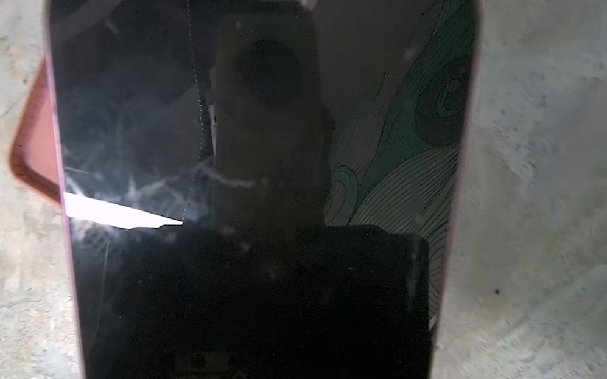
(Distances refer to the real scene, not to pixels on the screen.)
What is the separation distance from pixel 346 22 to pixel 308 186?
26 millimetres

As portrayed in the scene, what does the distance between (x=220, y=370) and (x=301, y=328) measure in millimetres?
19

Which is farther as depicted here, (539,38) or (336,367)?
(539,38)

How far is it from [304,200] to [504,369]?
0.147 m

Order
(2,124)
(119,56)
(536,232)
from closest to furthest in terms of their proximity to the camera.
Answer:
1. (119,56)
2. (536,232)
3. (2,124)

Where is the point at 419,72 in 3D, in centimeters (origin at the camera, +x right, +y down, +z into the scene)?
(1.8, -1.8, 7.1)

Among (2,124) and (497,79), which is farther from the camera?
(2,124)

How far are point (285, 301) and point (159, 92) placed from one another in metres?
0.043

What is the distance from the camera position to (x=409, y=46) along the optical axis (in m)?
0.070

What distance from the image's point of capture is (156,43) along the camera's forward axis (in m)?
0.066

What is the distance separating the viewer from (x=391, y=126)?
2.85 inches

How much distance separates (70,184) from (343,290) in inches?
2.12

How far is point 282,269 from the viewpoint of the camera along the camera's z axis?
0.253ft

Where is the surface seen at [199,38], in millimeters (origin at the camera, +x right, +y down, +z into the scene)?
(-17, -23, 67)

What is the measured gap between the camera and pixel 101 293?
7.6cm

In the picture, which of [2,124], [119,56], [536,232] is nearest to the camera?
[119,56]

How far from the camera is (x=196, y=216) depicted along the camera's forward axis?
0.240 feet

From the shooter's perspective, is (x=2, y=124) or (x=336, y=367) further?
(x=2, y=124)

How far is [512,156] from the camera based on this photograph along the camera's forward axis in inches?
7.20

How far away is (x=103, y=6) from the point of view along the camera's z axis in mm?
65

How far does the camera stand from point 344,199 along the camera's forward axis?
0.245 ft

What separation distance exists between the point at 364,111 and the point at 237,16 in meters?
0.026

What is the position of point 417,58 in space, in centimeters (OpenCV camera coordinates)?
(1.8, -2.0, 7.0)
